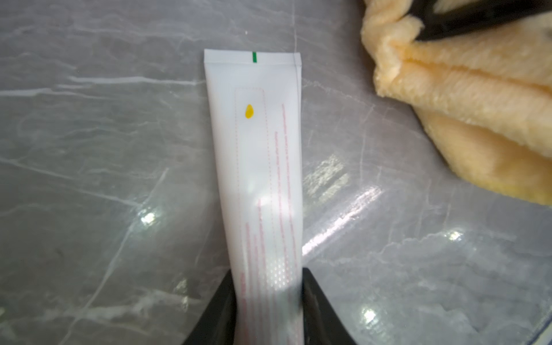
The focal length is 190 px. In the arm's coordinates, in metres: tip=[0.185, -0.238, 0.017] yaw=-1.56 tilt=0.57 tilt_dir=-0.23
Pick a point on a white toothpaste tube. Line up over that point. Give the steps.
White toothpaste tube: at (256, 167)
Spot straight below the gripper: (272, 278)
Gap right in the image ≈ -0.008 m
Gap up in the image ≈ 0.051 m
Image right, in the arm's axes = (cos(yaw), sin(yaw)) = (cos(-1.56), sin(-1.56)) = (0.011, -1.000)
Image up, in the arm's axes = (-sin(yaw), cos(yaw)) = (1.000, 0.011)
Move = gap right * image right + gap up * image up = -0.008 * (0.011, -1.000) + 0.051 * (1.000, 0.011) = (0.051, 0.009) m
New position = tip + move = (0.185, -0.238) + (0.051, 0.009) = (0.236, -0.229) m
Length of the move = sqrt(0.051^2 + 0.009^2) = 0.052 m
Lined up before moving (within 0.02 m)? 0.052 >= 0.02, so no
